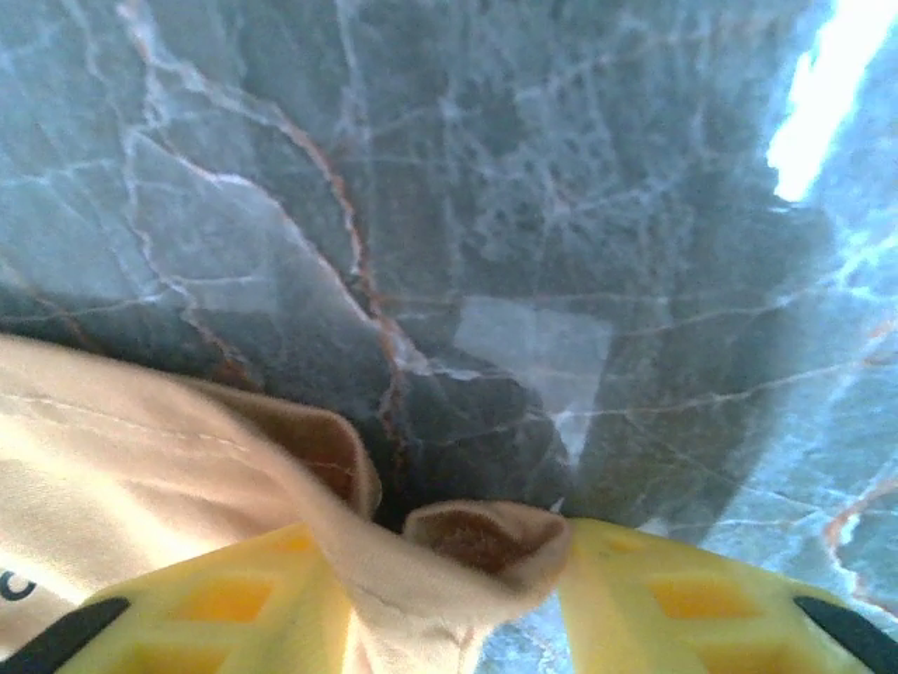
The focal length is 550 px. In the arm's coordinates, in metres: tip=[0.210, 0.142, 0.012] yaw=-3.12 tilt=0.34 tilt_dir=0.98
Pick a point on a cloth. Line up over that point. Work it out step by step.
Cloth: pixel (135, 469)
Where the gripper would land: (456, 538)
Gap right in the picture ≈ -0.051 m
Gap up in the picture ≈ 0.014 m
Picture right, in the arm's axes = (cos(yaw), sin(yaw)) = (cos(-3.12), sin(-3.12)) = (-1.000, -0.022)
Picture up, in the arm's axes = (-sin(yaw), cos(yaw)) = (0.022, -1.000)
Move = gap right × picture right + gap up × picture up = -0.051 × (-1.000, -0.022) + 0.014 × (0.022, -1.000) = (0.051, -0.013) m
Target = tip + move = (0.210, 0.142) + (0.051, -0.013) = (0.261, 0.129) m
Distance to move = √(0.051² + (-0.013)²) = 0.053 m
Lined up to begin with (within 0.02 m)? 0.053 ≥ 0.02, so no
